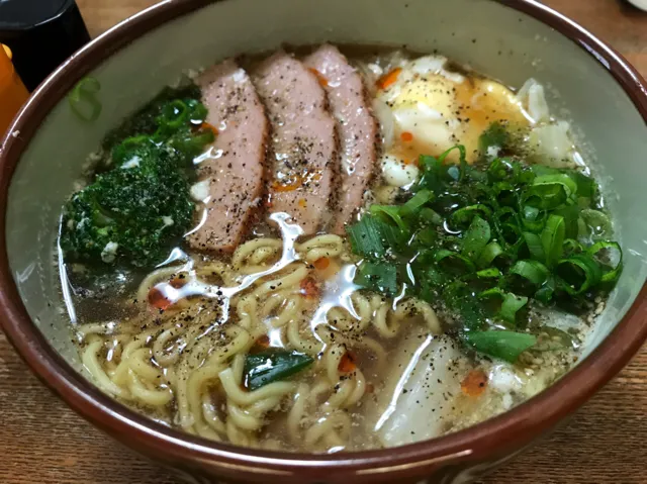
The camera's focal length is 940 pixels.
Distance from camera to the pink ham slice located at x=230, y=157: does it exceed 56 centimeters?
nope
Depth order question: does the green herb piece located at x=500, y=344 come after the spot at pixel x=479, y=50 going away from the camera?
nope
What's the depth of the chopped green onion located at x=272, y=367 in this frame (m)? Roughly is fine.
0.25 meters from the camera.
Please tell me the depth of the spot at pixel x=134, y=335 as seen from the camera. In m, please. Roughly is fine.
Depth: 0.26 meters.
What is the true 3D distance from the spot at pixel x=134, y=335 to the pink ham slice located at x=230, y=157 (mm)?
About 65 millimeters, straight-line.
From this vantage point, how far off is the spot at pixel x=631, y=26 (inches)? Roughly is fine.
Depth: 13 inches.
